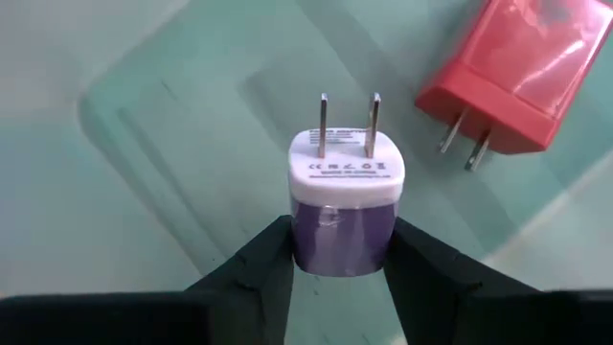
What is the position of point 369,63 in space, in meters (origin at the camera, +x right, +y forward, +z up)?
(0.024, 0.135, 0.047)

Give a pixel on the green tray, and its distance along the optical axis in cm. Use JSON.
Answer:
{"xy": [144, 134], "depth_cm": 13.3}

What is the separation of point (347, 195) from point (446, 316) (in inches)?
1.28

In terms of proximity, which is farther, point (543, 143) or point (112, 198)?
point (112, 198)

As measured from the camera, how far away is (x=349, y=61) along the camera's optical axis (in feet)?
0.443

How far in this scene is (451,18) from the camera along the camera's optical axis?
0.136 m

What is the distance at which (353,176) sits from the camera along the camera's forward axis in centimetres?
7.3

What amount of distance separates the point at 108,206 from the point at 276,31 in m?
0.105

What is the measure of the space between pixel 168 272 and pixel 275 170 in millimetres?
64

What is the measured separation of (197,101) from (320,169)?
0.274ft

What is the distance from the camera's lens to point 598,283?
13.3cm

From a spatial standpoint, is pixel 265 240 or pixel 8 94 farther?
pixel 8 94

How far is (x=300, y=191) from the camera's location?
0.245ft

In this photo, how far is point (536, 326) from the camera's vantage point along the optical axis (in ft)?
0.138

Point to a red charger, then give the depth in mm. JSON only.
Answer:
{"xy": [513, 71], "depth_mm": 107}

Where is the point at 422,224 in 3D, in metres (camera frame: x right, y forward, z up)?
(0.048, 0.136, -0.023)

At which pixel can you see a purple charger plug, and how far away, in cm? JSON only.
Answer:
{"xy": [342, 207], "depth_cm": 7.4}

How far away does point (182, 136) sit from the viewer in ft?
0.438

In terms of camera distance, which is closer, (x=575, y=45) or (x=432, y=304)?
(x=432, y=304)

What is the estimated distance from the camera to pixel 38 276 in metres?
0.131
